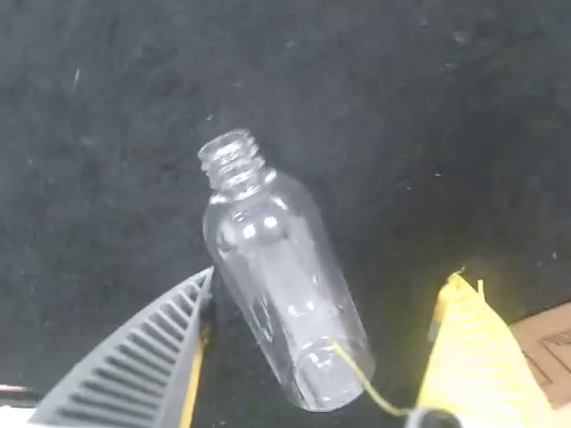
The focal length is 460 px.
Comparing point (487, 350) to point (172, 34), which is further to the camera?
point (172, 34)

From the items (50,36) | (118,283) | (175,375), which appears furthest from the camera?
(118,283)

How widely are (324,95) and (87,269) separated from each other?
11.8 centimetres

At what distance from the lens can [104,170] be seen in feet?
0.567

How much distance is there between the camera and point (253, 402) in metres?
0.223

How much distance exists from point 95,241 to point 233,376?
0.294ft

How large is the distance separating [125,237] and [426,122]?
0.413 ft

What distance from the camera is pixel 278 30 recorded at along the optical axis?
0.526 feet

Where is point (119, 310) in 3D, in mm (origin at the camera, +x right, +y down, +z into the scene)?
(-71, 41, 196)

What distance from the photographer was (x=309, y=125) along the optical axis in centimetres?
17.4

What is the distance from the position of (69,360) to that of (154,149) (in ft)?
0.350

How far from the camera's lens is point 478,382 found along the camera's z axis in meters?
0.090

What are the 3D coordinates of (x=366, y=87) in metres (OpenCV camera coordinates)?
(0.030, -0.046, 0.170)

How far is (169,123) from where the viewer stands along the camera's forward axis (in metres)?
0.169

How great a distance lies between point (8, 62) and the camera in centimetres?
15.6

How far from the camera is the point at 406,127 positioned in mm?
177

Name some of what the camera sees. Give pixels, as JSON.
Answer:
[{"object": "capless clear bottle", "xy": [279, 275]}]

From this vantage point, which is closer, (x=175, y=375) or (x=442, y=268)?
(x=175, y=375)
